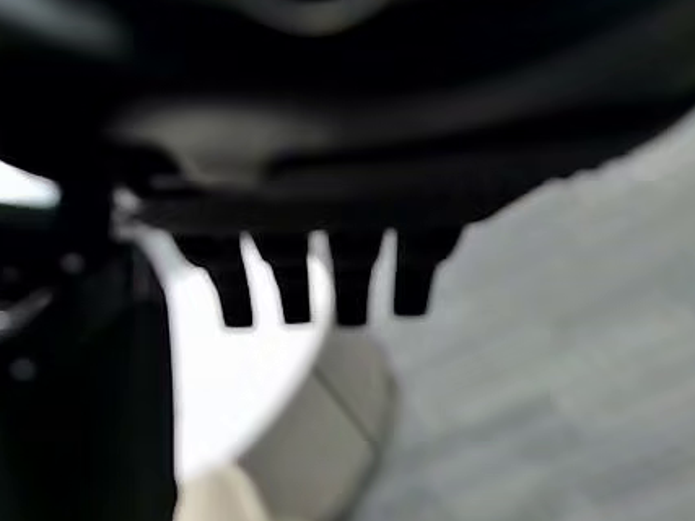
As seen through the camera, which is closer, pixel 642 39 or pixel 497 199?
pixel 642 39

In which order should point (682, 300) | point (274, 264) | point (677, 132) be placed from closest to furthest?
point (274, 264)
point (682, 300)
point (677, 132)

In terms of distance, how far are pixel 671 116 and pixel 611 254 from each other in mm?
864

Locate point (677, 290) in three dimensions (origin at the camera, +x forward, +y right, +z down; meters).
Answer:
(0.728, 0.484, 0.046)

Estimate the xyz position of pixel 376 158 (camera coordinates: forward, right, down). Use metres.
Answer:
(0.064, 0.004, -0.013)

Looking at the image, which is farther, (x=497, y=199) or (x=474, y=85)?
(x=497, y=199)

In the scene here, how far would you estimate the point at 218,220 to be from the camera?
3.14 inches

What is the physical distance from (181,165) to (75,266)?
0.076 feet

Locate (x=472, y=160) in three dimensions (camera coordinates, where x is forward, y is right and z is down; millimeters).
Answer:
(66, 16, -13)

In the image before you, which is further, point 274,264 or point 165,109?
point 274,264

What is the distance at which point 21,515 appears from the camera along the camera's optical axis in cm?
6.9

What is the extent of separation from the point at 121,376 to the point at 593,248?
90.8 cm

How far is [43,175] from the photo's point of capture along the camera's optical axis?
0.214ft

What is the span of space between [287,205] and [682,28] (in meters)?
0.05

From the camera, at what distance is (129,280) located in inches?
3.08

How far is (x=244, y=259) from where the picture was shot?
12.7cm

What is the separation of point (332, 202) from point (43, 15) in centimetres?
4.0

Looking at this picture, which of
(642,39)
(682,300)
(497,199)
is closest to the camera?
(642,39)

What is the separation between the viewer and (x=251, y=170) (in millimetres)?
65

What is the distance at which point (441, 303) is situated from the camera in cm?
93.0

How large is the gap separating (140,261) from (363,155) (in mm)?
42

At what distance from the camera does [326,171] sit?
0.217 feet

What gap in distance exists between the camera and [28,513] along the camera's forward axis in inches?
2.69
